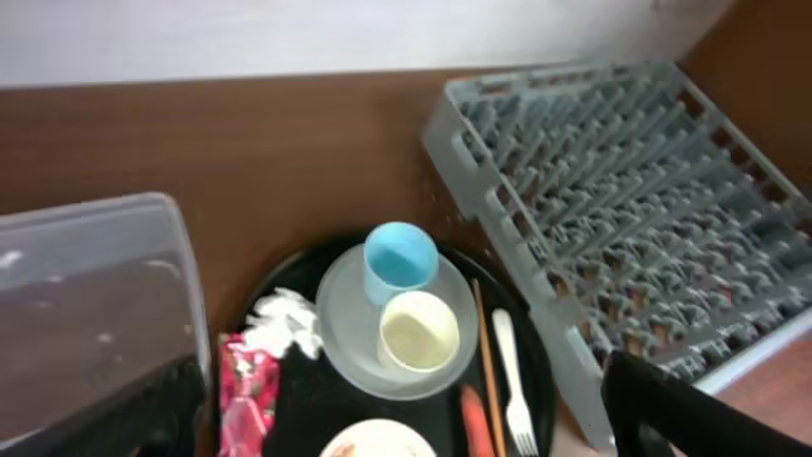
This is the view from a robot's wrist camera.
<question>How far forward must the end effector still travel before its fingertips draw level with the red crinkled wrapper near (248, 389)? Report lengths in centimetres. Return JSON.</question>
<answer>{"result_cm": 21.3}</answer>
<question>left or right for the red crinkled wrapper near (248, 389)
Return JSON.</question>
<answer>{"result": "left"}</answer>
